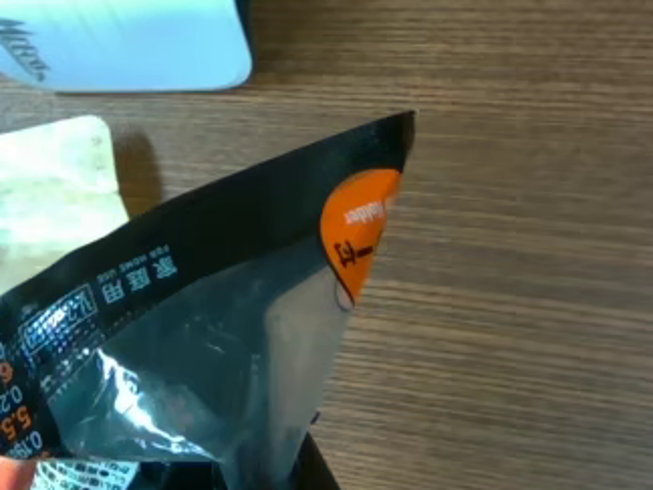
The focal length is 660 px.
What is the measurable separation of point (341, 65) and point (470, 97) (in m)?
0.043

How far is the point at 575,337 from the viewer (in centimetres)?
20.4

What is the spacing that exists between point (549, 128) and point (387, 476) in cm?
11.8

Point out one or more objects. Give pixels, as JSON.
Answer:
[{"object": "black packet", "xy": [188, 361]}]

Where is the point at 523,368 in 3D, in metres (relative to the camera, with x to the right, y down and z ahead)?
(0.058, 0.036, 0.204)

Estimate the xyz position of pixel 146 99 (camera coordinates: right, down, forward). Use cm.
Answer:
(-6.3, -5.1, 22.2)

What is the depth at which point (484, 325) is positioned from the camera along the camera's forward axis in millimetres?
206

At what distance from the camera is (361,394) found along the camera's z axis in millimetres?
207

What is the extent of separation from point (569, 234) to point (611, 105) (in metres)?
0.042

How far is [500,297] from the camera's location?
0.207m

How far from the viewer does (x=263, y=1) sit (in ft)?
0.727

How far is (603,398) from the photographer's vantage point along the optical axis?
20.2cm

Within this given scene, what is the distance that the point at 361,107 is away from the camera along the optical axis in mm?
216

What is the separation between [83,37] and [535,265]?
0.152 metres

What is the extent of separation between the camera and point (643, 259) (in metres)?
0.205
